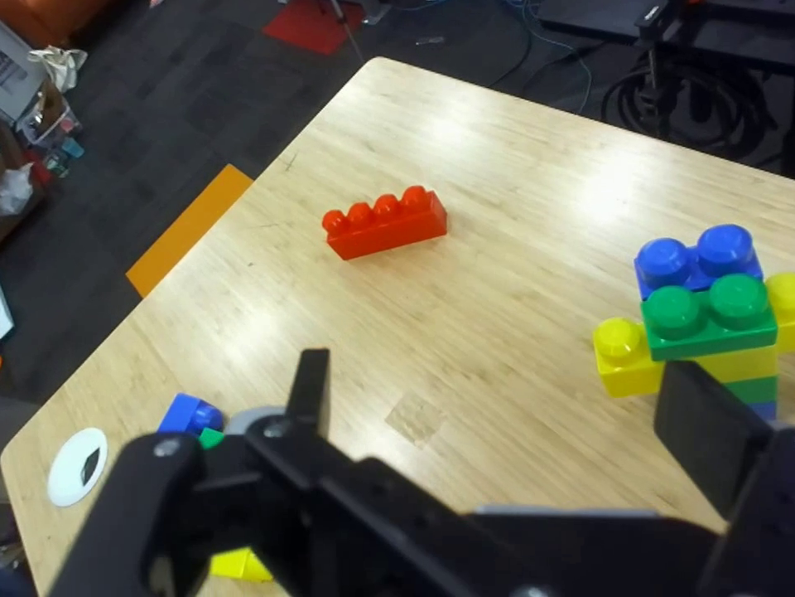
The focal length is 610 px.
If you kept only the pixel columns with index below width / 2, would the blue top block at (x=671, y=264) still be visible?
no
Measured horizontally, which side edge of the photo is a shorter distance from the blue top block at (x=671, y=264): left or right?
right
